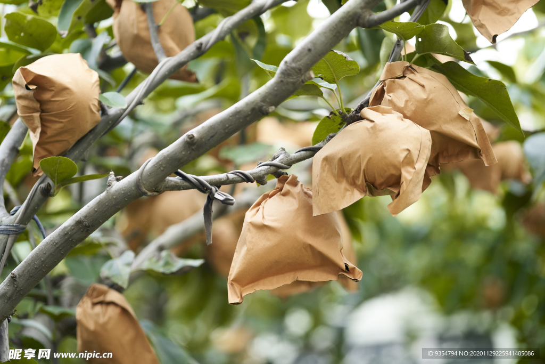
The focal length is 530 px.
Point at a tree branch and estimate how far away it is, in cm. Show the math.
Pixel: (239, 179)
Edge pixels: (157, 191), (323, 143)
Span in the image = √((323 - 157)² + (191 - 143)²) = 173 px
Real span ≈ 18.0 cm
Distance from the camera = focal length × real span / span in the image = 530 × 18.0 / 173 = 55.1 cm
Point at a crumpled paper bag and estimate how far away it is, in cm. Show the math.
Pixel: (286, 243)
Edge pixels: (228, 277), (336, 216)
Span in the image = √((336 - 228)² + (277 - 216)²) = 124 px
Real span ≈ 12.8 cm
Distance from the camera = focal length × real span / span in the image = 530 × 12.8 / 124 = 54.7 cm
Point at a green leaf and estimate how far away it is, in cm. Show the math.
Pixel: (481, 90)
Edge pixels: (437, 61), (522, 132)
Span in the image = √((522 - 437)² + (132 - 61)²) = 111 px
Real span ≈ 12.4 cm
Distance from the camera = focal length × real span / span in the image = 530 × 12.4 / 111 = 59.2 cm
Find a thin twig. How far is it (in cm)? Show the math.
Pixel: (154, 31)
Edge pixels: (146, 2), (160, 61)
Span in the image = √((160 - 146)² + (61 - 2)²) = 61 px
Real span ≈ 8.0 cm
Distance from the camera = focal length × real span / span in the image = 530 × 8.0 / 61 = 69.5 cm
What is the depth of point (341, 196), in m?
0.52
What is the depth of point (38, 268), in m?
0.57
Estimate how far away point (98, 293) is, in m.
0.74
